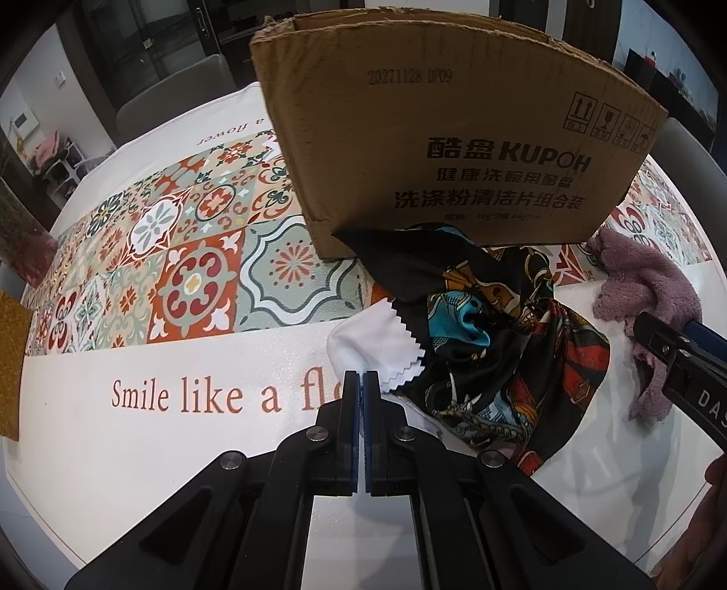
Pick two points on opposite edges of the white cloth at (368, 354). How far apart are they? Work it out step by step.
Actual size ≈ 4.7 cm
Edge pixels: (335, 373), (410, 332)
Size in the image = √((410 - 335)² + (373 - 332)²) = 85 px
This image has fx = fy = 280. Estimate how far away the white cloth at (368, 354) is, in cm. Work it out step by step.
Distance from the camera = focal length · actual size / size in the image = 280 · 4.7 / 85 = 15.5 cm
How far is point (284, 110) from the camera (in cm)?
8.9
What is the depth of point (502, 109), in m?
0.09
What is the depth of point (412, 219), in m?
0.16
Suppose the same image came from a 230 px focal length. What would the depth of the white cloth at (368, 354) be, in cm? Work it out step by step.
Distance from the camera = focal length · actual size / size in the image = 230 · 4.7 / 85 = 12.7 cm
